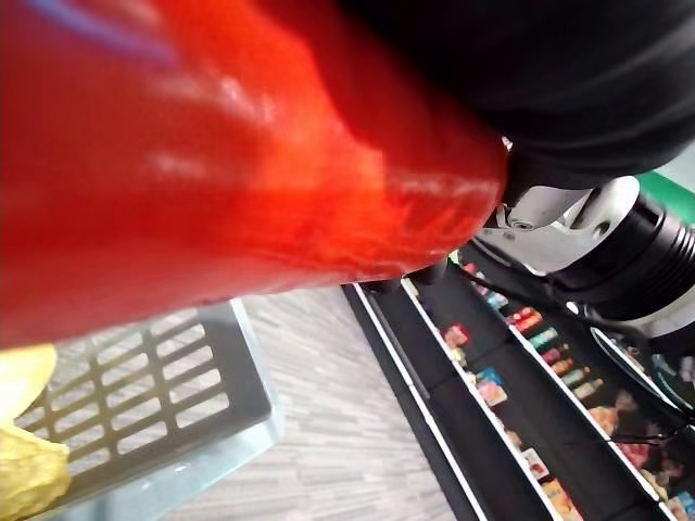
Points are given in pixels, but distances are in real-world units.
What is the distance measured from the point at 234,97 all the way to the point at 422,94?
53 mm

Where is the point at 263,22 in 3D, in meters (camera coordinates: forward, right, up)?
(0.052, -0.015, 0.039)

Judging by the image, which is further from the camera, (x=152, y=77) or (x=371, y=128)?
(x=371, y=128)

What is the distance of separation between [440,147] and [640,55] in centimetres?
4.5

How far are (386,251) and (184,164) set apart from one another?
6.9cm

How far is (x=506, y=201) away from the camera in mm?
159

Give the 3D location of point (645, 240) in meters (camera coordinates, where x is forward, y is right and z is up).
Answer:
(0.190, 0.168, 0.017)

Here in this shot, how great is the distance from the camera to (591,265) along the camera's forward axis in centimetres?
20.6

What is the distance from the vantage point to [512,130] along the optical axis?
0.328 ft

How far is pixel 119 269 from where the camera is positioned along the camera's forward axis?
5.2 centimetres

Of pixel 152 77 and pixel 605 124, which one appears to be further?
pixel 605 124

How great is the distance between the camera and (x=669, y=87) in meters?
0.07

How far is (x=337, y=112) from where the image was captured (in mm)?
66

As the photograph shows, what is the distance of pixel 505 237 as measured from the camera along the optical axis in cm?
21.0

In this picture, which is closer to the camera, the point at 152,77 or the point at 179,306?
the point at 152,77

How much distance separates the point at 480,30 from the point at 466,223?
6.7 centimetres

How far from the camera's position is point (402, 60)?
8.0cm

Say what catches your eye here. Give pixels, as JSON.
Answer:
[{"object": "yellow vegetable", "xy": [21, 467]}]
